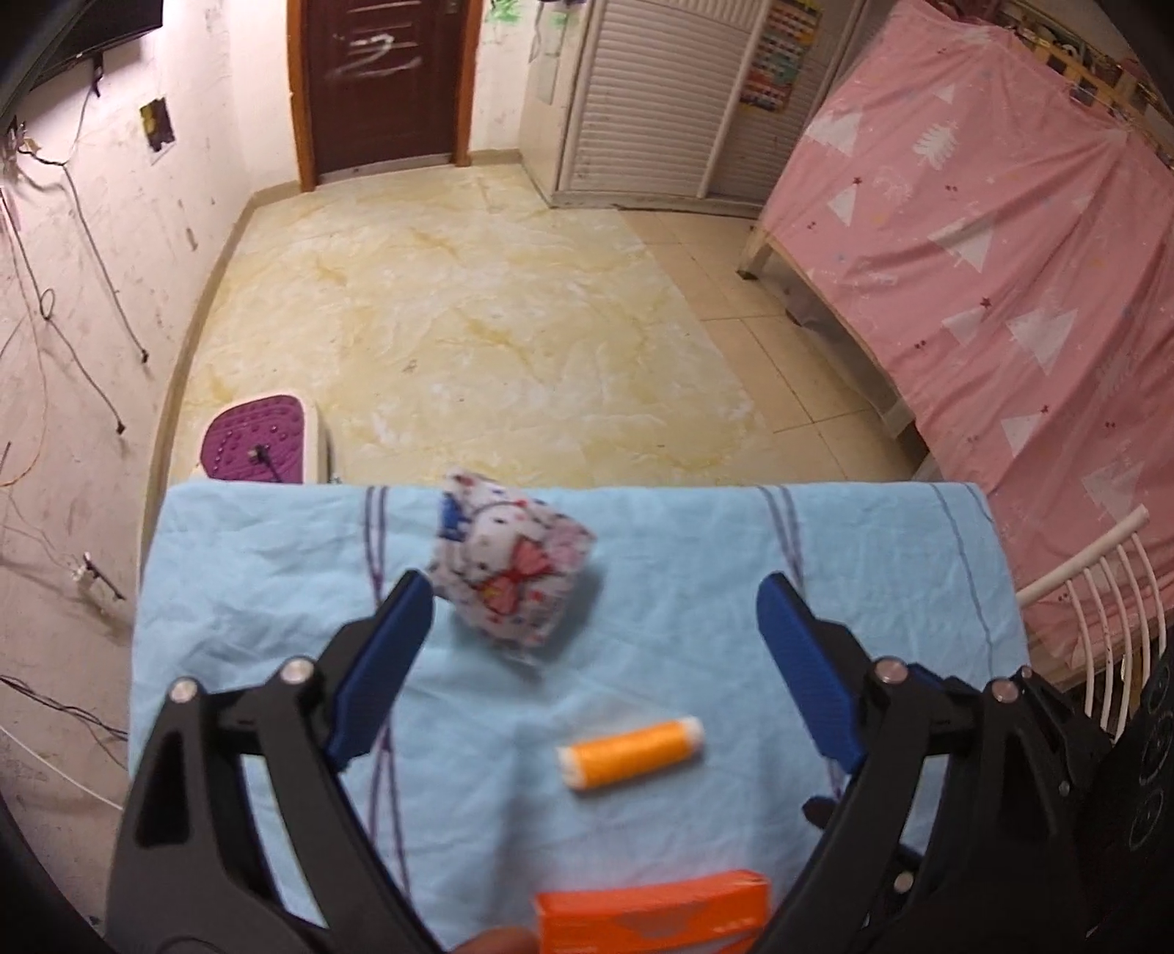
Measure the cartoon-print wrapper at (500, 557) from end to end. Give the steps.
Real span ≈ 5.4 cm
Edges: (471, 628), (526, 497)
Apparent span = sqrt((526 - 471)^2 + (628 - 497)^2) = 142 px
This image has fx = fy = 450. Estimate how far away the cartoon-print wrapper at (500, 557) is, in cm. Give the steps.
Depth = focal length * real span / apparent span = 450 * 5.4 / 142 = 17.1 cm
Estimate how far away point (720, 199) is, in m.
2.007
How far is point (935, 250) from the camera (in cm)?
96.5
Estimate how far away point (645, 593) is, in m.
0.196
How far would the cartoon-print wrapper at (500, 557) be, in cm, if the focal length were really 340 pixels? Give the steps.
Depth = focal length * real span / apparent span = 340 * 5.4 / 142 = 12.9 cm
